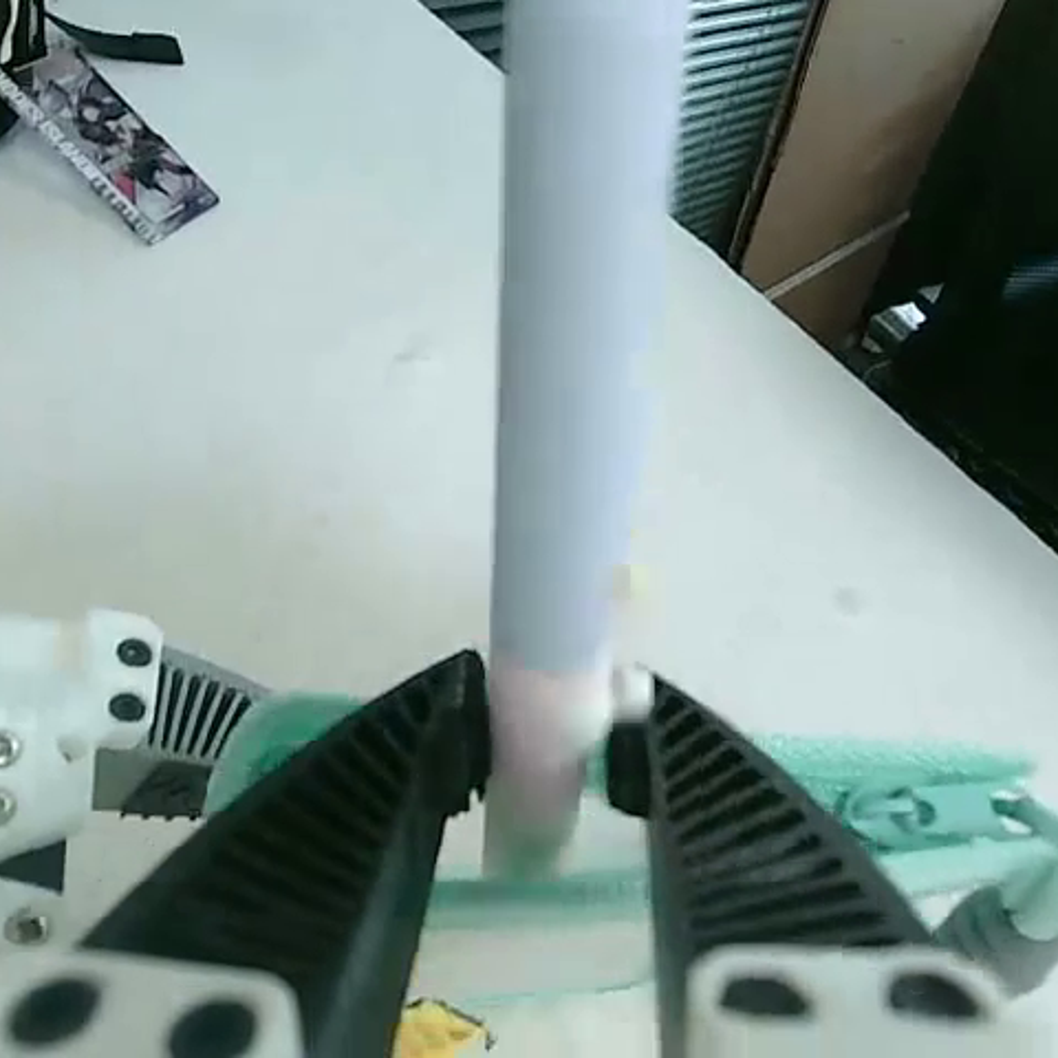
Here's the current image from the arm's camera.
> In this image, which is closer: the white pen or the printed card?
white pen
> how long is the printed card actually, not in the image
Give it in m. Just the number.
0.101
